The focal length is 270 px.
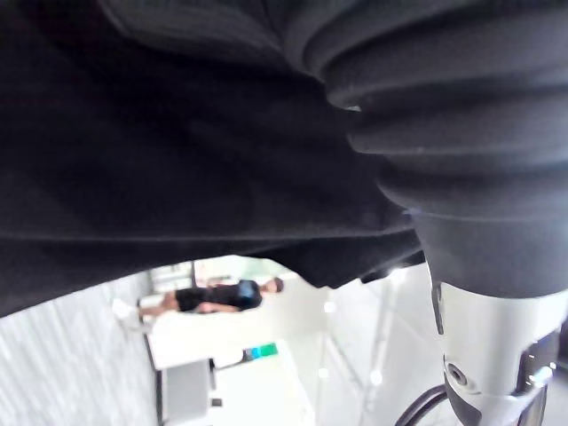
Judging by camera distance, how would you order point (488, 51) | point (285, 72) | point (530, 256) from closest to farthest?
point (488, 51)
point (530, 256)
point (285, 72)

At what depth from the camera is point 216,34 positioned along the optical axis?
118 mm

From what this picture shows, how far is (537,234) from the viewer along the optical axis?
0.08 m

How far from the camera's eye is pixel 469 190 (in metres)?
0.07

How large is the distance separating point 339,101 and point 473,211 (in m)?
0.04

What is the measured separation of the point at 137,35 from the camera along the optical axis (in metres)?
0.11

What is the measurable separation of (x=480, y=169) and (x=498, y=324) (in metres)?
0.07

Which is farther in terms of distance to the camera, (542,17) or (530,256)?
(530,256)

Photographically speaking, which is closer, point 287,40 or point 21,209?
point 287,40

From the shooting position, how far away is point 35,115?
0.319 ft

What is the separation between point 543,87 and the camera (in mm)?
48

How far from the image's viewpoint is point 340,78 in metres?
0.06

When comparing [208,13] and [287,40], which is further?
[208,13]

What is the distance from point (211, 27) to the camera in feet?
0.38

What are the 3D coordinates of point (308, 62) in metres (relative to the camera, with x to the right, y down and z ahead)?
(0.004, -0.039, 0.066)

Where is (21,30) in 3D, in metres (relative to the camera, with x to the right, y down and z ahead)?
(-0.092, -0.065, 0.090)

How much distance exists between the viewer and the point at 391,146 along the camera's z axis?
0.218ft

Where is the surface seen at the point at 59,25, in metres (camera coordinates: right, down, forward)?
(-0.082, -0.069, 0.093)

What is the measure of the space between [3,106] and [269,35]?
9.9 cm

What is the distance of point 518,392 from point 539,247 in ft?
0.21

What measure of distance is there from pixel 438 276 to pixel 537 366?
4.8 cm

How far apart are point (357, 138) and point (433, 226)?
4.0 centimetres

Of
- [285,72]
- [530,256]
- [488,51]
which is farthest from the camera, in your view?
[285,72]
